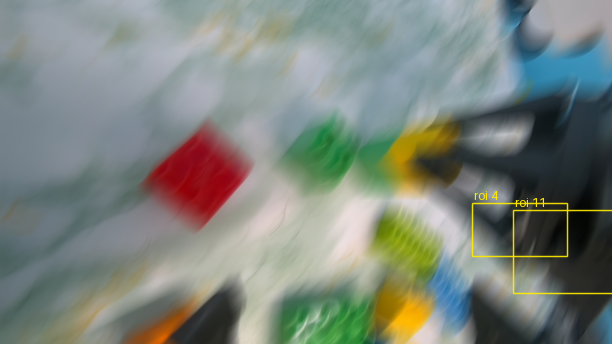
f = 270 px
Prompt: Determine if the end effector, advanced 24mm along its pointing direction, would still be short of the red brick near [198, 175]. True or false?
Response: true

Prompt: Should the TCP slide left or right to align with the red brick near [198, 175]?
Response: left

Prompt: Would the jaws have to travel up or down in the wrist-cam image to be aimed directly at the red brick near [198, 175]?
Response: up

